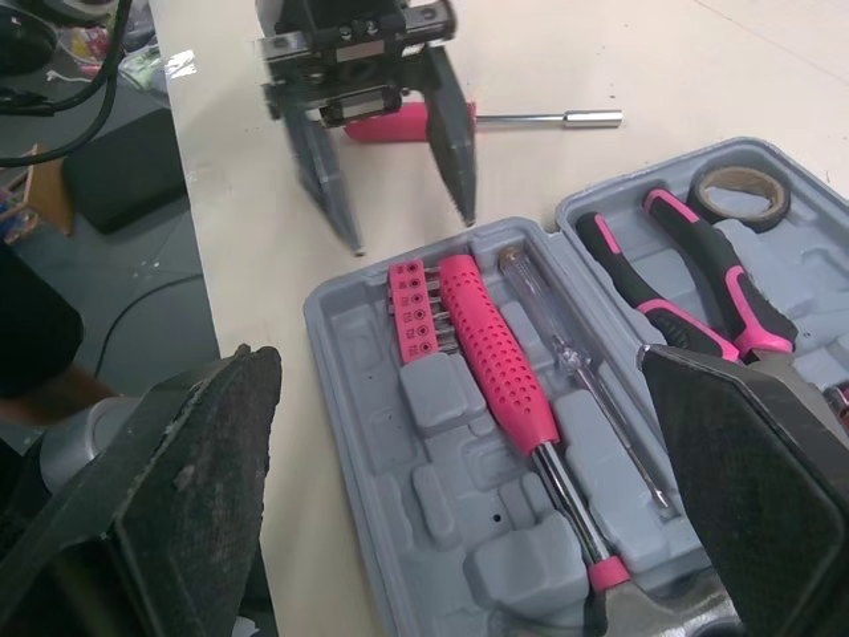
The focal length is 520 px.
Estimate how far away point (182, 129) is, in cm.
38.5
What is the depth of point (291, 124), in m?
0.20
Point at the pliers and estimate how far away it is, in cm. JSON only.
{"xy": [762, 335], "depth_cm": 19.7}
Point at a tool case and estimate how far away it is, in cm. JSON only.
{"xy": [470, 551], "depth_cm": 17.8}
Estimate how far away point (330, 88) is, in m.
0.20
